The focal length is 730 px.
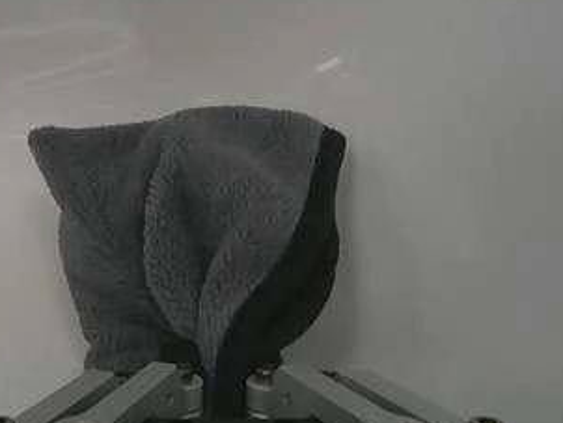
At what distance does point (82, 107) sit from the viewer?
28.3 cm

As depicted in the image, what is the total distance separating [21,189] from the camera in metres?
0.286

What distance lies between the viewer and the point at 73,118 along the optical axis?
28.5 centimetres

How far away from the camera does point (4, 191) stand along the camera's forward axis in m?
0.287

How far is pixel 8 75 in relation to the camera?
0.277 m

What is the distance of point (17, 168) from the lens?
0.945 ft

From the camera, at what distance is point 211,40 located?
0.859ft

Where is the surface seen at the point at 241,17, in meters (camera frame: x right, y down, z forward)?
(-0.014, -0.069, 0.254)

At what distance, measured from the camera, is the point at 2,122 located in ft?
0.942

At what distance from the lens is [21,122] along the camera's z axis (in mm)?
287
